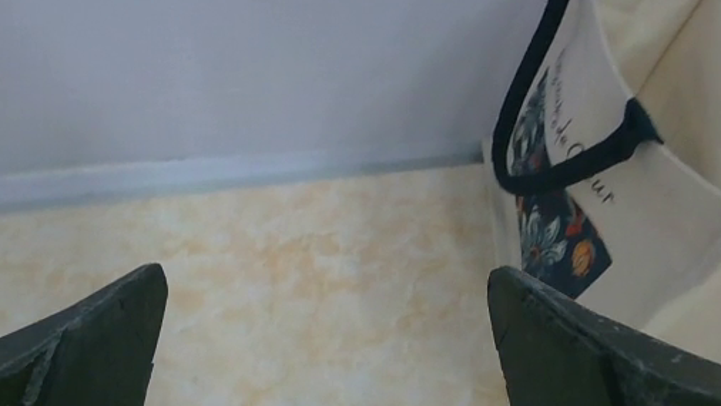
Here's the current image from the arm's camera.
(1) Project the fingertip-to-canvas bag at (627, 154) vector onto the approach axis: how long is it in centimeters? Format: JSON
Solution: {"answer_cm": 14.2}
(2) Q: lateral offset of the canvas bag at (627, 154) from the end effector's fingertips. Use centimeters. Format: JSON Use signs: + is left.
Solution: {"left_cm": -16.7}
